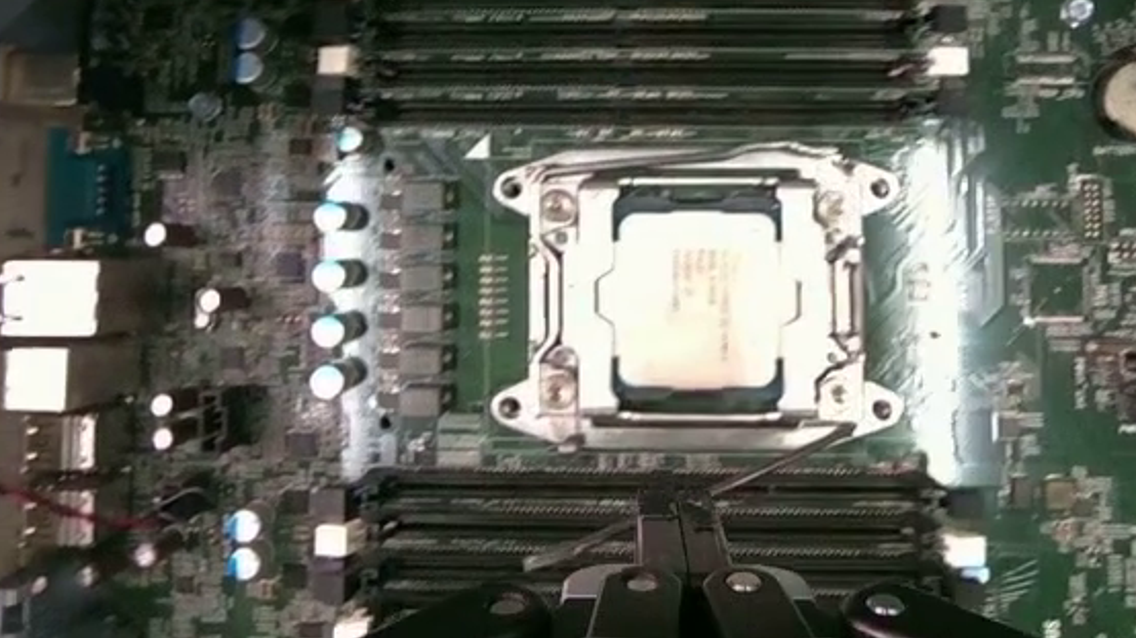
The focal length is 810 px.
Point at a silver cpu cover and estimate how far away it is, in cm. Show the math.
Position in the image: (696, 275)
Opposite edges: (531, 299), (863, 296)
Span in the image = √((863 - 531)² + (299 - 296)²) = 332 px
Real span ≈ 8.3 cm
Depth = focal length · real span / span in the image = 810 · 8.3 / 332 = 20.3 cm
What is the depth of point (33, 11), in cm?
19.0
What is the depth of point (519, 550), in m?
0.202
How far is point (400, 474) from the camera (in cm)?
20.1
